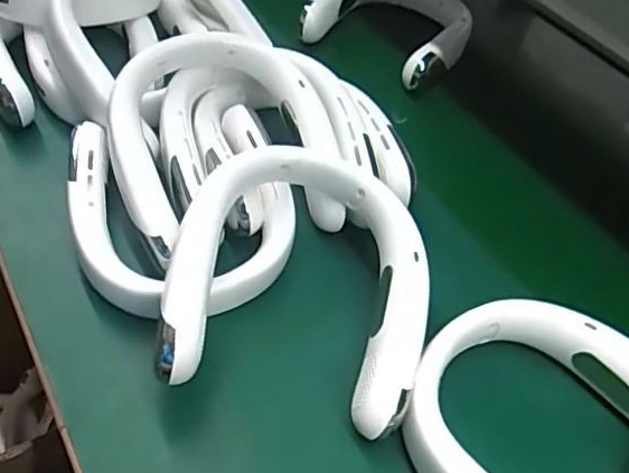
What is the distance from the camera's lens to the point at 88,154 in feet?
1.702

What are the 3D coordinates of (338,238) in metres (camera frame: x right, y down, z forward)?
(0.021, 0.001, 0.564)

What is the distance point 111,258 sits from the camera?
0.473 meters

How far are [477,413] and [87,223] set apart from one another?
13.32 inches

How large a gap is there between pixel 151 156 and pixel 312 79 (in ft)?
0.550

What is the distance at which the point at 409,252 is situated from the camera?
1.590 ft

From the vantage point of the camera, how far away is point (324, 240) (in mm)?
559

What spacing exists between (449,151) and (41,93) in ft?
1.493

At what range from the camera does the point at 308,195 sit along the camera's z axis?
0.539 m

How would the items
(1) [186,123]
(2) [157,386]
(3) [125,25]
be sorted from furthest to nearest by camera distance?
1. (3) [125,25]
2. (1) [186,123]
3. (2) [157,386]

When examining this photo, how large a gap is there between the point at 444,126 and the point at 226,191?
388mm

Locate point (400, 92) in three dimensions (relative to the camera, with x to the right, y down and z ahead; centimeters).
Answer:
(10.9, -18.4, 79.6)

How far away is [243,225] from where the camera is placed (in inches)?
20.67

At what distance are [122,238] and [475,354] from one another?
0.330 metres

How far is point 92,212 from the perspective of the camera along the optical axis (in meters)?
0.491

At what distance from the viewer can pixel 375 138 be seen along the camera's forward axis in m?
0.588

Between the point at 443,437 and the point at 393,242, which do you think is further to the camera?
the point at 393,242

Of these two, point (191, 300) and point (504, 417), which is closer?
point (191, 300)

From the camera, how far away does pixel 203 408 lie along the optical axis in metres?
0.457

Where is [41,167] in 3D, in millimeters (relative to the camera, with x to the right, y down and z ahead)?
(-255, -64, 569)

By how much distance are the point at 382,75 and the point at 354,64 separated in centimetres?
4.0

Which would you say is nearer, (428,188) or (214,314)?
(214,314)

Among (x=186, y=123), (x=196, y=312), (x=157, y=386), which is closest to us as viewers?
(x=196, y=312)
